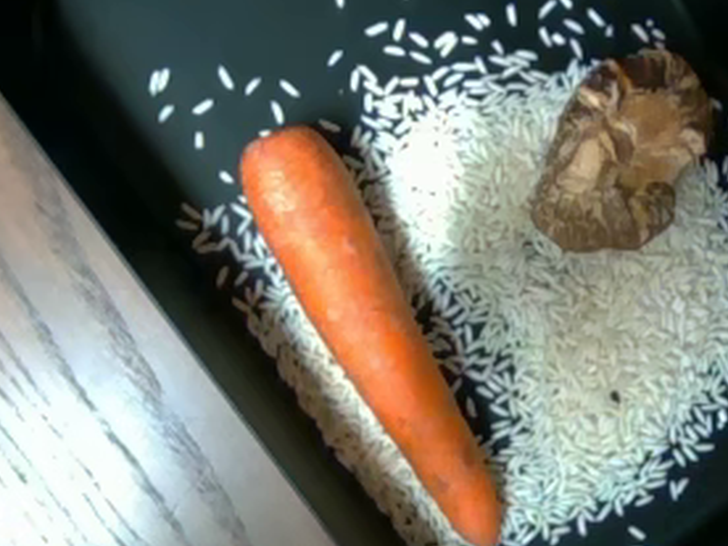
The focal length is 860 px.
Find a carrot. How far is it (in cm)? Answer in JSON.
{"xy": [299, 185], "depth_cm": 22.6}
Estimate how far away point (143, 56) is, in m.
0.248
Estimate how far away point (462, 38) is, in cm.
25.8
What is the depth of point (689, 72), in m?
0.251
